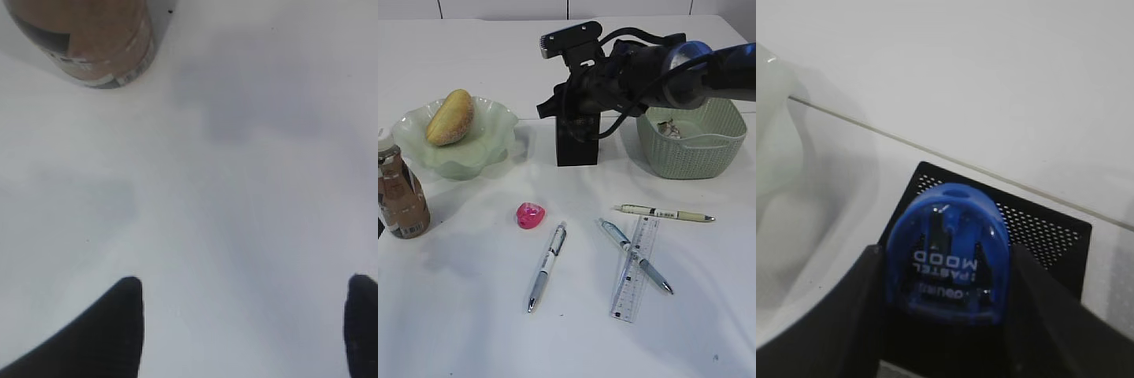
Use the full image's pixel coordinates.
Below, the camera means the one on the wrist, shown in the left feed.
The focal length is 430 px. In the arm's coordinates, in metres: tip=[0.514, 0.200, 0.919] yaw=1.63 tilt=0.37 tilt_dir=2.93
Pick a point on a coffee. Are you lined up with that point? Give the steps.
Coffee: at (90, 39)
Where the gripper would land: (217, 243)
Error right in the image ~ -0.057 m
Error up in the image ~ 0.096 m
Image right, in the arm's axes = (cos(yaw), sin(yaw)) = (cos(1.63), sin(1.63)) = (-0.059, 0.998)
Image up, in the arm's axes = (-sin(yaw), cos(yaw)) = (-0.998, -0.059)
Move = error right * image right + error up * image up = -0.057 * (-0.059, 0.998) + 0.096 * (-0.998, -0.059) = (-0.092, -0.063) m
Target = tip + move = (0.514, 0.200) + (-0.092, -0.063) = (0.422, 0.137) m
Length of the move = sqrt((-0.092)**2 + (-0.063)**2) = 0.112 m
Lined up (within 0.02 m)? 0.112 >= 0.02, so no
